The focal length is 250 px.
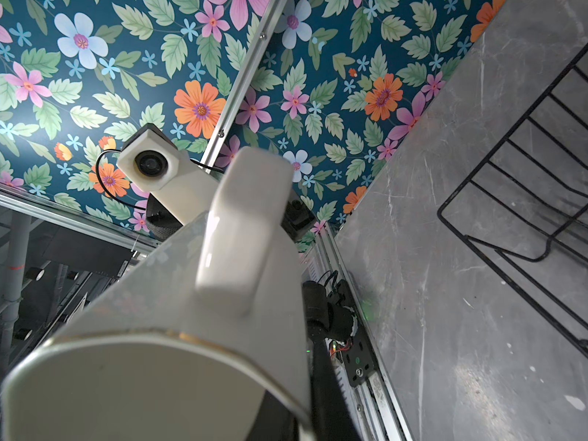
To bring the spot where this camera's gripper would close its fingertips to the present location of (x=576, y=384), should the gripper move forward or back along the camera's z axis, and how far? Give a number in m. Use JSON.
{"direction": "forward", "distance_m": 0.140}

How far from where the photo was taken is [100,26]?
0.489 metres

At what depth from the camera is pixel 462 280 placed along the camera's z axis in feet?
1.188

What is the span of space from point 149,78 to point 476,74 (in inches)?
26.70

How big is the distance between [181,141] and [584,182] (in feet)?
2.349

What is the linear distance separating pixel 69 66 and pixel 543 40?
87.6 centimetres

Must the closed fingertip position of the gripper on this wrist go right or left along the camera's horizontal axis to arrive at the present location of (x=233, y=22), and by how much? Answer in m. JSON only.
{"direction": "left", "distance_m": 0.126}

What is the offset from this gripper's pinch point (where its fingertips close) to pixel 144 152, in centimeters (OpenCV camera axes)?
(-10.9, -9.4, 8.5)

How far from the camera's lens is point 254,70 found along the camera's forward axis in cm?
51.6

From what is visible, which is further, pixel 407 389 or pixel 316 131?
pixel 316 131

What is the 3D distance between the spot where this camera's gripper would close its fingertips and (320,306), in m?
0.376

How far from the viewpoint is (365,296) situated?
0.523 metres

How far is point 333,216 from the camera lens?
77.2 centimetres

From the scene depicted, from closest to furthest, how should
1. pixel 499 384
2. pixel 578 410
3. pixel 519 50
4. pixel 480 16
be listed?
pixel 578 410
pixel 499 384
pixel 519 50
pixel 480 16

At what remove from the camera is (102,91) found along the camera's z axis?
0.544 metres

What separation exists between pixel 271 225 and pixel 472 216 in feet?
1.414

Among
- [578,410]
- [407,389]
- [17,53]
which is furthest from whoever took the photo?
[17,53]

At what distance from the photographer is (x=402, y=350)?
406 millimetres

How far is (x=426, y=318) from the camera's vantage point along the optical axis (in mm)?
390

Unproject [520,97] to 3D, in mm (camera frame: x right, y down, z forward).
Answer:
(362, -184, 376)

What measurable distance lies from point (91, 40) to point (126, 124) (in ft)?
0.503

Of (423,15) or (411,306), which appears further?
(423,15)

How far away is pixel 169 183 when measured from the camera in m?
0.201

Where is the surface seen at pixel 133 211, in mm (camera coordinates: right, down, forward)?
(-439, -23, 693)

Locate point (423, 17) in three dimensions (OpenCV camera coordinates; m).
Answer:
(0.289, -0.425, 0.529)

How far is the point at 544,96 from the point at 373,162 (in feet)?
1.506
